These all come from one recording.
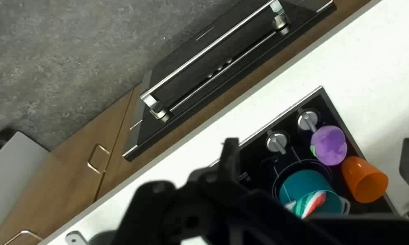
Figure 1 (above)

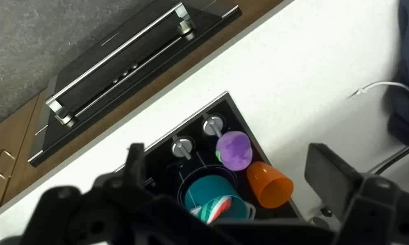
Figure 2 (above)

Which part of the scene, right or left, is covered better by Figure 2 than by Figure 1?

right

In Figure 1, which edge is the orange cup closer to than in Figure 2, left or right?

right

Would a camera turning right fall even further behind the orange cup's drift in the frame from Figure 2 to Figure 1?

no

